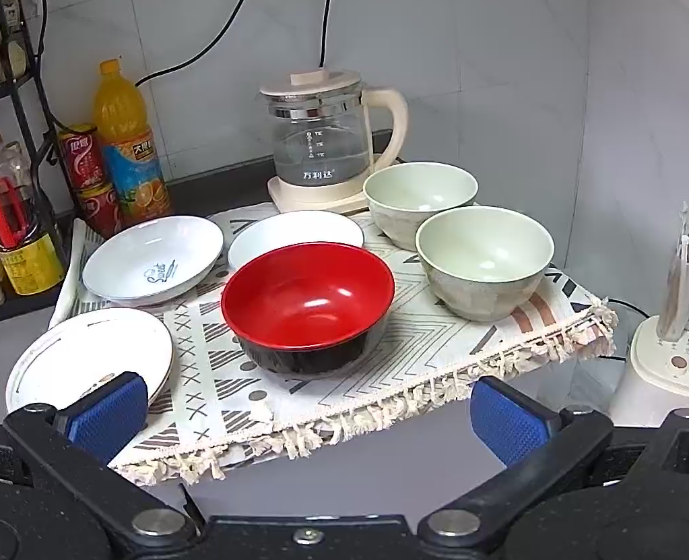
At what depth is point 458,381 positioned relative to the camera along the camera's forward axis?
481mm

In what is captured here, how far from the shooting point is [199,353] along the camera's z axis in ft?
1.657

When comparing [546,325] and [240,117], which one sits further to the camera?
[240,117]

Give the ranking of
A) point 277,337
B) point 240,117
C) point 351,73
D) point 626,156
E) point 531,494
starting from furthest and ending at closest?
point 626,156, point 240,117, point 351,73, point 277,337, point 531,494

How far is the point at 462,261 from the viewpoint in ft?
1.867

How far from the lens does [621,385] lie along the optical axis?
0.812m

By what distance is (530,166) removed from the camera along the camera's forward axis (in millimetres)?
1081

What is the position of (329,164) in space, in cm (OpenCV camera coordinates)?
(-2.0, -15.8, 67.4)

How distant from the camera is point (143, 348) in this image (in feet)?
1.631

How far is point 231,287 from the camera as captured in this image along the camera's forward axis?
0.473m

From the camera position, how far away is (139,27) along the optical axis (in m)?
0.638

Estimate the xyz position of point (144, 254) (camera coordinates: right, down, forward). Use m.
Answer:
(-0.279, -0.034, 0.662)

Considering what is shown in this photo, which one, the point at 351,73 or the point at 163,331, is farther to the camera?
the point at 351,73

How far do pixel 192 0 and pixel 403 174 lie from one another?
0.413 m

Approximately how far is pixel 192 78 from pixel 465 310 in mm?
542

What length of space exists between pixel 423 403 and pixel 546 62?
0.839 meters

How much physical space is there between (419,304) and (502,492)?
483 mm

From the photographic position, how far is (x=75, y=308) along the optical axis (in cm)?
58.9

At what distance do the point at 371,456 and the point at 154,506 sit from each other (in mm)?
535

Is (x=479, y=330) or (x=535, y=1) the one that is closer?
(x=479, y=330)

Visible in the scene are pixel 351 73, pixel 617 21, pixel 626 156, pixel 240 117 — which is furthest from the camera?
pixel 626 156

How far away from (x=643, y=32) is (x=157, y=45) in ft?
3.054

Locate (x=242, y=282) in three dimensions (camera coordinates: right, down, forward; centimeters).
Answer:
(-10.1, 0.3, 48.8)
